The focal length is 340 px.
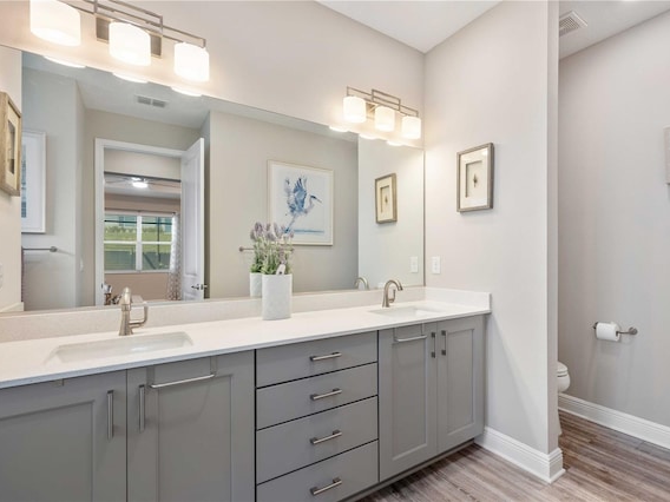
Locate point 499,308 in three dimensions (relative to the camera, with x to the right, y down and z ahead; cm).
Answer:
(102, 35, 205)

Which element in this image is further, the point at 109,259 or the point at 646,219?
the point at 646,219

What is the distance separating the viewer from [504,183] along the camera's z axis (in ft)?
6.67

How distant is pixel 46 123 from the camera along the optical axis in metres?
1.46

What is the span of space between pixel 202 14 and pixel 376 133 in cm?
121

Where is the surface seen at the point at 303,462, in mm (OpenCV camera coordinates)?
(-128, 895, 1446)

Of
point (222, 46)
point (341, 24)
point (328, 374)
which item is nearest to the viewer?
point (328, 374)

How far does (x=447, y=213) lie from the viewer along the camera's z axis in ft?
7.82

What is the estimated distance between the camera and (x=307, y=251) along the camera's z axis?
213 cm

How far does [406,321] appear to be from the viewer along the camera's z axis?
1738 mm

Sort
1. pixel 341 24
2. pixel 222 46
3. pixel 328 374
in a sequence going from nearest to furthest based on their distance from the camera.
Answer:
1. pixel 328 374
2. pixel 222 46
3. pixel 341 24

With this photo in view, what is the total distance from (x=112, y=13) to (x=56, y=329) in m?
1.39

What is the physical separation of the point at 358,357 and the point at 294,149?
1274 millimetres

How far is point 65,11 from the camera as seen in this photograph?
1393mm

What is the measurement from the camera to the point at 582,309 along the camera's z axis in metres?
2.47

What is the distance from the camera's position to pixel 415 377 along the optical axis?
5.85 ft

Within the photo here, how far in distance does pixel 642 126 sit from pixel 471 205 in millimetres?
1259

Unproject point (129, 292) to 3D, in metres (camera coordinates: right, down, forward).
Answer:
(-0.87, 0.18, 1.49)

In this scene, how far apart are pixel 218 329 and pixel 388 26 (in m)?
2.21

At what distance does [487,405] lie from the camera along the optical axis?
6.96ft

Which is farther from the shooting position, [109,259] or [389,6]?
[389,6]

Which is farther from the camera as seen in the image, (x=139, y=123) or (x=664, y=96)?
(x=664, y=96)

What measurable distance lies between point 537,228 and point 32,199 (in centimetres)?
239
